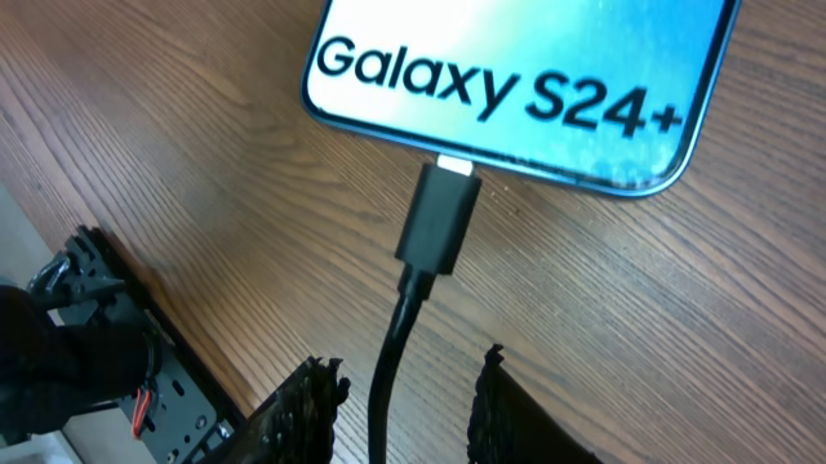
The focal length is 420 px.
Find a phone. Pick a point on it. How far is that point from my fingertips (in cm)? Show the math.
Where the fingertips would meet: pixel (408, 383), depth ≈ 9.5 cm
Phone: pixel (551, 89), depth ≈ 7.6 cm
Ahead = object depth - fingertip depth = 7.6 - 9.5 = -1.9 cm
Right of the fingertips ≈ 2.6 cm
Down from the fingertips ≈ -6.1 cm
Distance = sqrt(ahead^2 + right^2 + down^2) = sqrt((-1.9)^2 + 2.6^2 + (-6.1)^2) = 6.9 cm
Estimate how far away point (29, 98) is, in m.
0.497
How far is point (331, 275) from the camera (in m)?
0.348
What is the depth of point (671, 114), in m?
0.070
